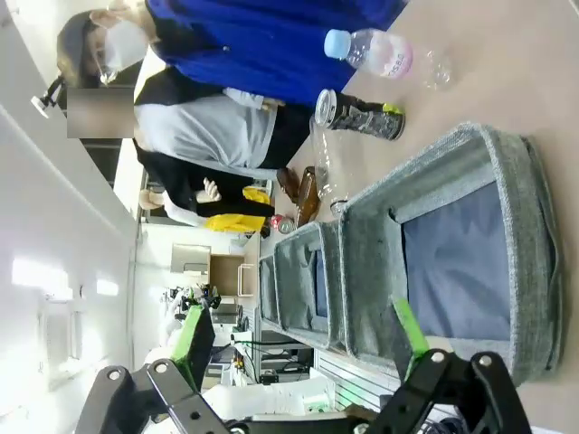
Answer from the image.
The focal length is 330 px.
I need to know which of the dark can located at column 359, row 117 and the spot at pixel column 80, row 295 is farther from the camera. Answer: the spot at pixel column 80, row 295
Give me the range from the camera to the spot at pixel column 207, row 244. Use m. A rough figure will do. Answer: 5.89 meters
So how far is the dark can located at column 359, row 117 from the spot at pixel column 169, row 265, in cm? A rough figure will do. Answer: 562 centimeters
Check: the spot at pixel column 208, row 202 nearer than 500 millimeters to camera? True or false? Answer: false
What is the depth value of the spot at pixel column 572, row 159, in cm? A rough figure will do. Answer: 20 centimeters
